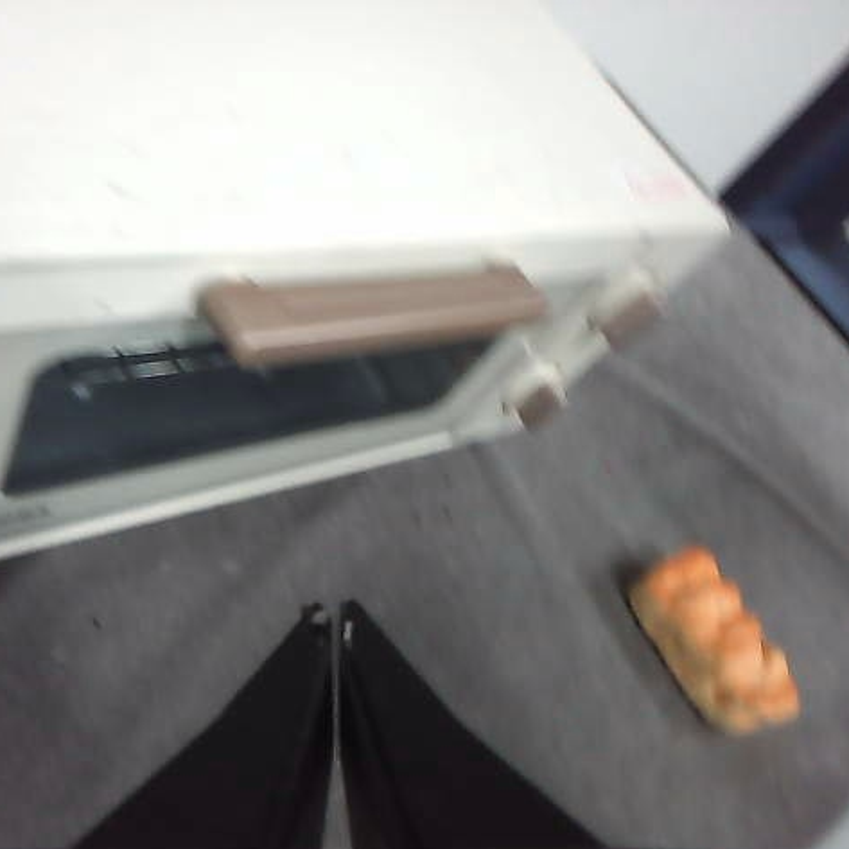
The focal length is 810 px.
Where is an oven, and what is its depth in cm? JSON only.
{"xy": [198, 216], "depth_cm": 22.8}
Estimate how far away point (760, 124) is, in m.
1.47
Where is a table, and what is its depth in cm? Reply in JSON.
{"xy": [198, 593], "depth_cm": 38.7}
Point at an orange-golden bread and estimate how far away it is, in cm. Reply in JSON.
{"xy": [715, 638], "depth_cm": 46.4}
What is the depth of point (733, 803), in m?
0.46
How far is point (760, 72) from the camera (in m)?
1.33
